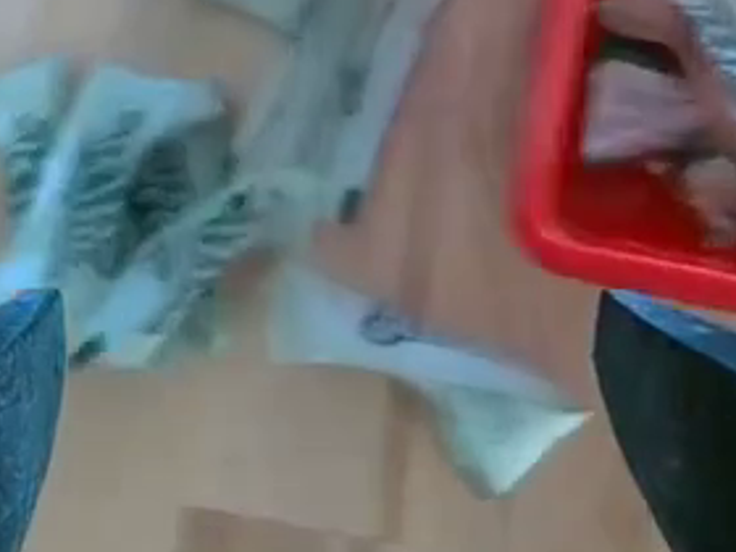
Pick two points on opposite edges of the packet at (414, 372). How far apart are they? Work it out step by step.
Physical span: about 6.1 cm
Endpoints: (276, 279), (542, 457)
Span in pixels = sqrt((542 - 276)^2 + (457 - 279)^2) = 320 px
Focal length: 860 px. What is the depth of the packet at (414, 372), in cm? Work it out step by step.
Depth = focal length * physical span / span in pixels = 860 * 6.1 / 320 = 16.4 cm
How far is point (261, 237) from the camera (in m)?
0.175
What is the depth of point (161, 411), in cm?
17.5
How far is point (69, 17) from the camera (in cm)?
19.3
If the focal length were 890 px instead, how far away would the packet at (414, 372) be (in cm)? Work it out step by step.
Depth = focal length * physical span / span in pixels = 890 * 6.1 / 320 = 17.0 cm
